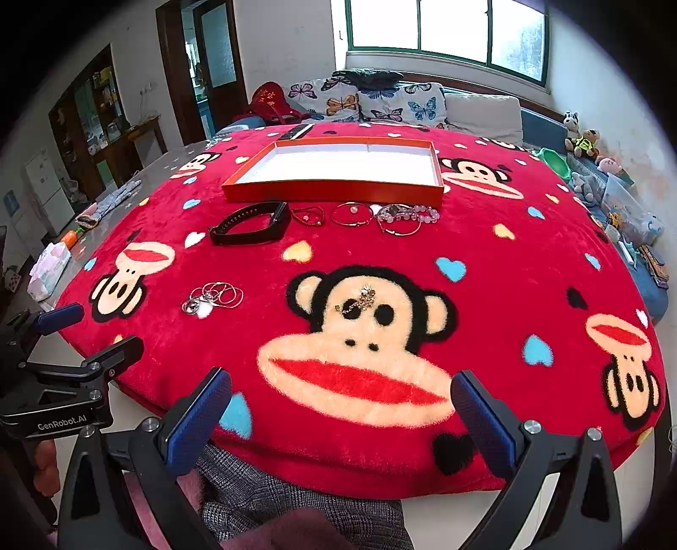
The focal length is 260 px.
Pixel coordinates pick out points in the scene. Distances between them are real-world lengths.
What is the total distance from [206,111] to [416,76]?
218.2 cm

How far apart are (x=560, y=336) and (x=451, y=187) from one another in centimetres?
25.0

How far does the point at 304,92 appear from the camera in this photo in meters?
1.397

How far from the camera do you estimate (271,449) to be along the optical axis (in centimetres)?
14.4

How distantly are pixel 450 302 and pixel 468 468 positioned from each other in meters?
0.130

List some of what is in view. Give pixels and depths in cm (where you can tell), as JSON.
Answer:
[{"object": "black wristband", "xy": [250, 224], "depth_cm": 29.2}, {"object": "red bead bracelet", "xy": [308, 214]}, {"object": "pale bead bracelet", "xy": [408, 214]}, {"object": "orange tray", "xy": [334, 189], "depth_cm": 29.5}, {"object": "gold brooch", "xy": [360, 301], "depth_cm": 20.8}, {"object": "pendant", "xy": [213, 297], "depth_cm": 22.1}]

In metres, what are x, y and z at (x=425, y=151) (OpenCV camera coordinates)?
(0.151, -0.247, 0.388)

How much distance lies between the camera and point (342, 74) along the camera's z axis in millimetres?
1326

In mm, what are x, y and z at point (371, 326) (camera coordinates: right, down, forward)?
(24, 26, 192)

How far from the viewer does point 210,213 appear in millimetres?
322

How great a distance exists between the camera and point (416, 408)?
0.150 metres

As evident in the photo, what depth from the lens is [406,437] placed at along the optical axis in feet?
0.456

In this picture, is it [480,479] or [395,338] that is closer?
[480,479]

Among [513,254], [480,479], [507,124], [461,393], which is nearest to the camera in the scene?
[461,393]

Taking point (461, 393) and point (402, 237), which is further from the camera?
point (402, 237)

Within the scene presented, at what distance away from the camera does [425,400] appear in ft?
0.500

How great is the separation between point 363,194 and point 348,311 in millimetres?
160

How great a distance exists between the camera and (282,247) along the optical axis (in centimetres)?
25.7
